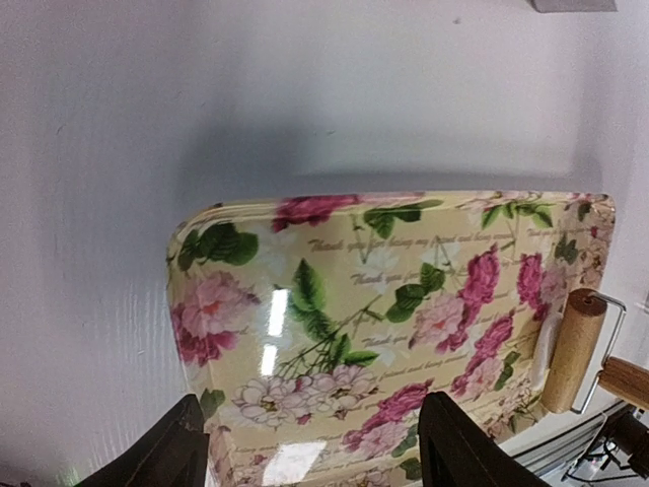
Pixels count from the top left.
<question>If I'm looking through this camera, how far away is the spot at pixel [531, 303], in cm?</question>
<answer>20.1</answer>
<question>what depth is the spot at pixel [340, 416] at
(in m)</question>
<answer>0.178</answer>
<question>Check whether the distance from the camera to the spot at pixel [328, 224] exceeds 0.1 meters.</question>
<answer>yes</answer>
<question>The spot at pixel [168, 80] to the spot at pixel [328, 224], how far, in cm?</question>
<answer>8.6</answer>
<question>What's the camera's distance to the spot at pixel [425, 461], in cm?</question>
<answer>8.2</answer>
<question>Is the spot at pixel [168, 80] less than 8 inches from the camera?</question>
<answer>yes</answer>
